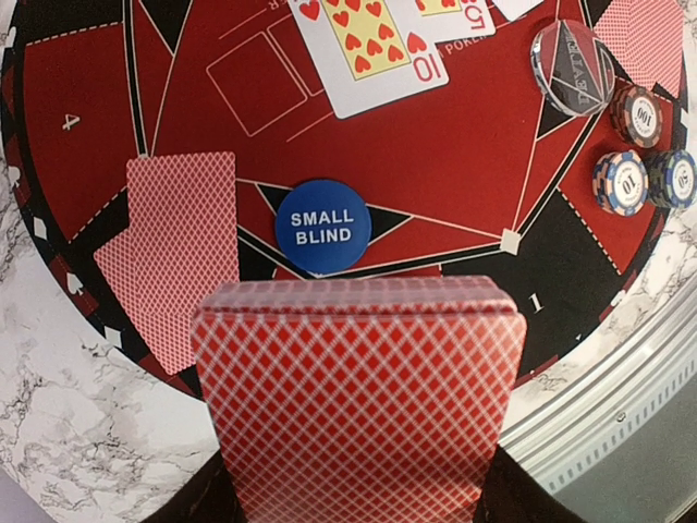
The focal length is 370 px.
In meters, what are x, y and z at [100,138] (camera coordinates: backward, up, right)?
(-0.162, 0.072, -0.142)

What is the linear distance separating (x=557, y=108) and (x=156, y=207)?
233 millimetres

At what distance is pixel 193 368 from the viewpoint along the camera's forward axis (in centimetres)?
20.3

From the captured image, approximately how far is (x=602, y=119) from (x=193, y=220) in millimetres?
252

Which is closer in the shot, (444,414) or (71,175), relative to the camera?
(444,414)

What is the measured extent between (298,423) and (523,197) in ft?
0.587

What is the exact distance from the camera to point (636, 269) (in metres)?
0.214

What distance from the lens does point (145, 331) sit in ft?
0.637

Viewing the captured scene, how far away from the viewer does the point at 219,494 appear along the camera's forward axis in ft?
0.234

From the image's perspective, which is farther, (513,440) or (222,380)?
(513,440)

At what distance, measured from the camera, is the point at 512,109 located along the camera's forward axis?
0.587ft

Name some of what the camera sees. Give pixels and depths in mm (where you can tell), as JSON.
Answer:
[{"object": "blue SMALL BLIND disc", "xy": [322, 226], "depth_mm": 184}, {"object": "clear dealer button", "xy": [572, 68]}]

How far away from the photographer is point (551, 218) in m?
0.197

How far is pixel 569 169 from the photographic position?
191 mm

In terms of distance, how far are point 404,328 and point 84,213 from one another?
7.99 inches

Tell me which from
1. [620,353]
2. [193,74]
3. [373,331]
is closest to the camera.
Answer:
[373,331]

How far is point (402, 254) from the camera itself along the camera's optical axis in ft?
0.641

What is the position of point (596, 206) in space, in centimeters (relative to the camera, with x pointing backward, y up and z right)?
(-19.8, 4.0, 15.4)
